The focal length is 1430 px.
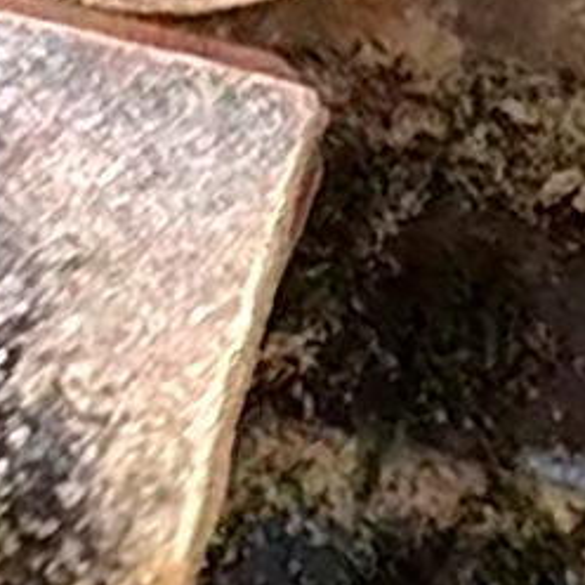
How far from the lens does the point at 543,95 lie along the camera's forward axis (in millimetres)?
792

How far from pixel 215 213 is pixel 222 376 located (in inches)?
2.16

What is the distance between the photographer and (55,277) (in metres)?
0.440

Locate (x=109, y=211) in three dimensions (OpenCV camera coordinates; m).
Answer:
(-0.058, -0.026, 0.450)

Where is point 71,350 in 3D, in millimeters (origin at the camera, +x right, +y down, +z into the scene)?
(-66, 17, 429)

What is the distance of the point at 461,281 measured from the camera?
2.391 feet

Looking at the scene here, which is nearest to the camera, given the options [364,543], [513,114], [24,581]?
[24,581]

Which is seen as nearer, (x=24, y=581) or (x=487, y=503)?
(x=24, y=581)

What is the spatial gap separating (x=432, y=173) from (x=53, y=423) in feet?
1.309

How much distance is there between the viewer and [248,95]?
46.9 cm

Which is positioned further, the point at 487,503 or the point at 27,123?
the point at 487,503

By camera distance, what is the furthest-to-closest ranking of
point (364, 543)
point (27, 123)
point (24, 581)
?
point (364, 543) → point (27, 123) → point (24, 581)

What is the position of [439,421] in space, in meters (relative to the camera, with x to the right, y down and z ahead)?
(0.068, 0.059, 0.674)

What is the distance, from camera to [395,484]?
0.659 meters

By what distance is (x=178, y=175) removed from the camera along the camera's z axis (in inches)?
17.90

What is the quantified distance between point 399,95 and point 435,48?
3.3 centimetres

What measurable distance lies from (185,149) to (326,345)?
24.9cm

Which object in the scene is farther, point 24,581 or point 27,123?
point 27,123

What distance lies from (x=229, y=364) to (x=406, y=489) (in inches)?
9.80

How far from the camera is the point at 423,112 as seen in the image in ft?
2.589

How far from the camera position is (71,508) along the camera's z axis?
0.410 m

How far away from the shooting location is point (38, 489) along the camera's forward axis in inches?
16.20

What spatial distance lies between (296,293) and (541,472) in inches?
5.68
